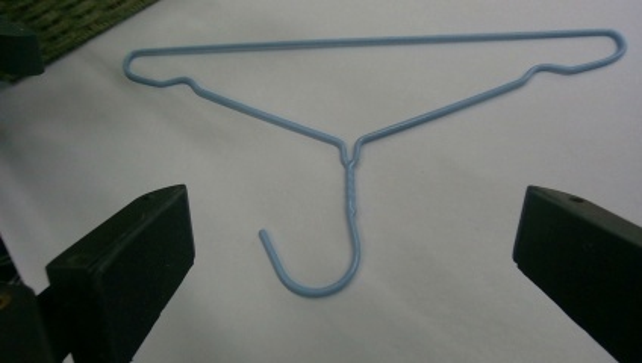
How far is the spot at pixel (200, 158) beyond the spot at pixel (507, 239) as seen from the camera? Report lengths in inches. Approximately 1.9 inches.
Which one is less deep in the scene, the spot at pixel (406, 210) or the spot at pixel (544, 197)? I'd say the spot at pixel (544, 197).
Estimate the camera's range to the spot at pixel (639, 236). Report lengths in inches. The depth is 2.6 inches.
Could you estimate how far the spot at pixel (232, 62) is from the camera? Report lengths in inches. I'd say 10.8 inches.
